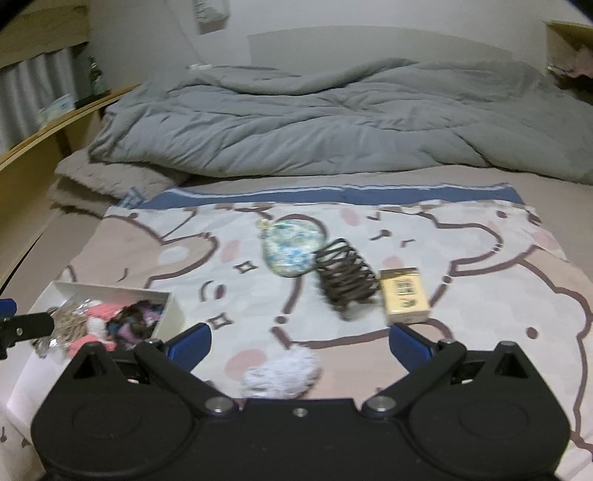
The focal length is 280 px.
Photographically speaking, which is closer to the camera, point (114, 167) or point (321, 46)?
point (114, 167)

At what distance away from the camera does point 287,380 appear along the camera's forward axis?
234mm

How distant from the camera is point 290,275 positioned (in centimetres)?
37.9

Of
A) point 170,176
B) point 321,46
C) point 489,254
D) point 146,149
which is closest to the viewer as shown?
point 489,254

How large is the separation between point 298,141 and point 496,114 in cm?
60.6

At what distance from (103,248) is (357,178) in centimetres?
57.7

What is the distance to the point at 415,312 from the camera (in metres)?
0.293

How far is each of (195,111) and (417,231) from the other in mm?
669

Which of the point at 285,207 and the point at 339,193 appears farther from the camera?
the point at 339,193

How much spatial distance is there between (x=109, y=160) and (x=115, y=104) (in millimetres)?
216

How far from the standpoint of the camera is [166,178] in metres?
0.671

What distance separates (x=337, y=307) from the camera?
33.7cm

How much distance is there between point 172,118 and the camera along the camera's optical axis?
62.3 centimetres

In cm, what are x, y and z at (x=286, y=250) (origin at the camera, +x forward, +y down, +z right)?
(38.7, -1.0, -2.2)

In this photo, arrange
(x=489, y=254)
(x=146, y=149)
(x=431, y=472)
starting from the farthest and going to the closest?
(x=146, y=149), (x=489, y=254), (x=431, y=472)

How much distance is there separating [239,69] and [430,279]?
97.8 cm

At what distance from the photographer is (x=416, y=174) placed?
23.20 inches

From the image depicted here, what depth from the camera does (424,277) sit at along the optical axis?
34.8cm

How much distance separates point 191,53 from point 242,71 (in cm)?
33.0

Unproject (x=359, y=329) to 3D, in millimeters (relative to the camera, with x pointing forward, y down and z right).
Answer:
(308, 82, 67)

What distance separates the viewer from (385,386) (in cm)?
24.9

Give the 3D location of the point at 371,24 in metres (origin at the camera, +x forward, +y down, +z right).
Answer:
(0.756, -0.899, 0.268)

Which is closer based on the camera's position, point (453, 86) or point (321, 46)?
point (453, 86)
